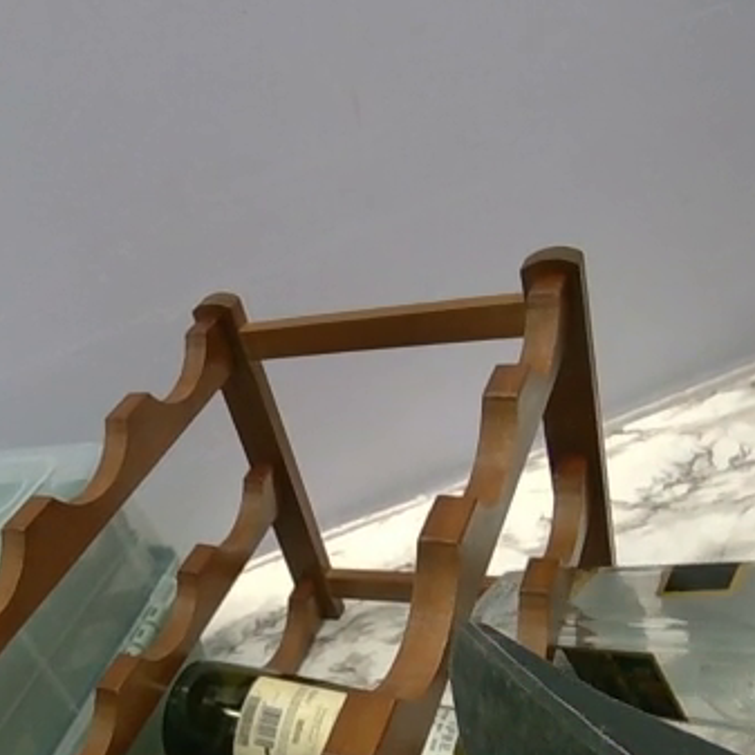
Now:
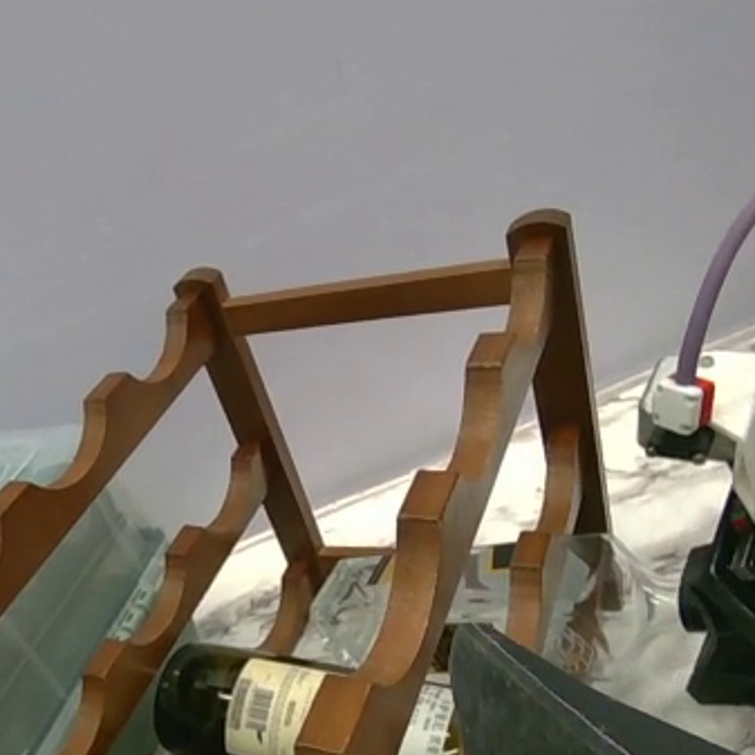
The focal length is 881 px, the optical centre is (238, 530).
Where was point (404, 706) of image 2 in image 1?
[422, 724]
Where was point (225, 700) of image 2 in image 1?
[233, 716]
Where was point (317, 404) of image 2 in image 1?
[326, 428]
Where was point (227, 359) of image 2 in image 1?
[243, 383]
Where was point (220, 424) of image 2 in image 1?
[231, 447]
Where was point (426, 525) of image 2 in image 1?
[447, 548]
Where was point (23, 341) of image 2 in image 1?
[40, 359]
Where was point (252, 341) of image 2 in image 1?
[267, 366]
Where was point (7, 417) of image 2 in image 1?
[22, 433]
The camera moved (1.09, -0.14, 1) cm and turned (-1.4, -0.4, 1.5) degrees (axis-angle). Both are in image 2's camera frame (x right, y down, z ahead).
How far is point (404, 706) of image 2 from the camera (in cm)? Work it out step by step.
Same point in image 1: (422, 724)
Lens distortion: small
With the camera's turn undone = (422, 724) rotated by (1.4, 0.4, -1.5) degrees = (432, 697)
Disparity in x = 432 - 404 = 28 px
Pixels from centre = 432 - 238 = 194 px
Depth = (focal length * move right - pixels from centre * move ahead) / disparity = (881 * 1.09 - 194 * 1) / 28 = (960.29 - 194) / 28 = 766.29 / 28 = 27.4 cm
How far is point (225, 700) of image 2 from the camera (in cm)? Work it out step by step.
Same point in image 1: (233, 716)
Lens distortion: small
With the camera's turn undone = (233, 716) rotated by (1.4, 0.4, -1.5) degrees = (244, 694)
Disparity in x = 244 - 225 = 19 px
Pixels from centre = 244 - 238 = 6 px
Depth = (focal length * move right - pixels from centre * move ahead) / disparity = (881 * 1.09 - 6 * 1) / 19 = (960.29 - 6) / 19 = 954.29 / 19 = 50.2 cm
